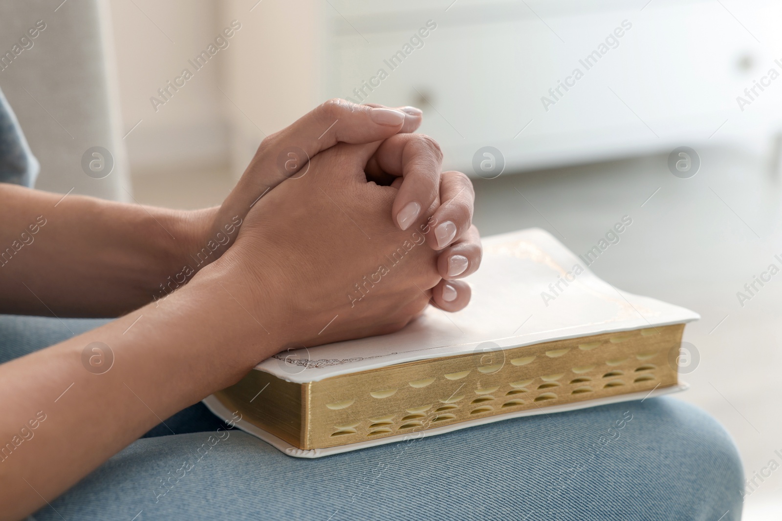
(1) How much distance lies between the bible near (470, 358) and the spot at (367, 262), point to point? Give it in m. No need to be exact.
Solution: 0.06 metres
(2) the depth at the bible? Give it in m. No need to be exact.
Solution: Somewhere near 0.42 metres.
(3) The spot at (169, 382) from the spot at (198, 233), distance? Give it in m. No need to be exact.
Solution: ~0.11 metres
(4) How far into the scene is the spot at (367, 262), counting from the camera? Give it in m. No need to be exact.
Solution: Its depth is about 0.43 metres.
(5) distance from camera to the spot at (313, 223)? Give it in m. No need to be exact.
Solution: That's 0.43 metres.
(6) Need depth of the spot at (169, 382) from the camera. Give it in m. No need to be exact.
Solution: Maybe 0.39 metres.
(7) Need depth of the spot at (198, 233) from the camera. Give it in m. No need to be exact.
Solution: I'd say 0.48 metres.
